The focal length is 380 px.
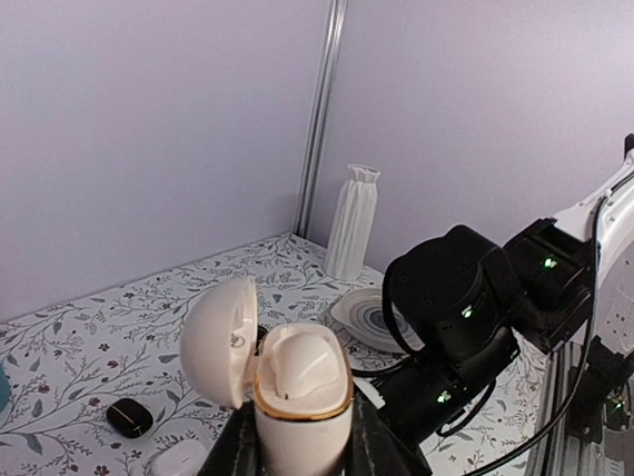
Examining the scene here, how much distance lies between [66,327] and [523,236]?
1.997 feet

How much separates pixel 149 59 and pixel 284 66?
1.117 ft

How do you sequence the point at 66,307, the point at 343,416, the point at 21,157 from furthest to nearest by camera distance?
the point at 66,307 > the point at 21,157 > the point at 343,416

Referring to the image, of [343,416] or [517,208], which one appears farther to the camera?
[517,208]

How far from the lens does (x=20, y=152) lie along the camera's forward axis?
1.341 feet

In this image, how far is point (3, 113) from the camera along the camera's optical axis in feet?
1.208

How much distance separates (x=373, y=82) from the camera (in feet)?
2.753

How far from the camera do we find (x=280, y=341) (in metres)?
0.080

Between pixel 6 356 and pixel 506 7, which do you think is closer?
pixel 6 356

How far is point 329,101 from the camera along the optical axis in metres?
0.919

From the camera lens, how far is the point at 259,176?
85.2cm

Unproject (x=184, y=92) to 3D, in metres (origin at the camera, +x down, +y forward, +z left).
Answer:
(-0.256, 0.607, 0.233)

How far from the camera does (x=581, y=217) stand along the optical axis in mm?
266

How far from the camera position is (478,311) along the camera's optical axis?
7.81 inches

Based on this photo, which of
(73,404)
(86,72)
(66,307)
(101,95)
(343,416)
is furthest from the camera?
(66,307)

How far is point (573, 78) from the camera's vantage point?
58.1 cm

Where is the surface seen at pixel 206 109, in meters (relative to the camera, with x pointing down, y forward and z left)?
(-0.240, 0.661, 0.206)

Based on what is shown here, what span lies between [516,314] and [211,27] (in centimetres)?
65.4

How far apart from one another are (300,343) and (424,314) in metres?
0.138

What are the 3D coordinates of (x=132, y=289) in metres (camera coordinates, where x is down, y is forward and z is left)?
(0.096, 0.628, 0.332)

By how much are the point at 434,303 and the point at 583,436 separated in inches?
19.32

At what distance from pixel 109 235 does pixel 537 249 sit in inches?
24.28

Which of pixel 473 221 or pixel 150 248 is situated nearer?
pixel 150 248
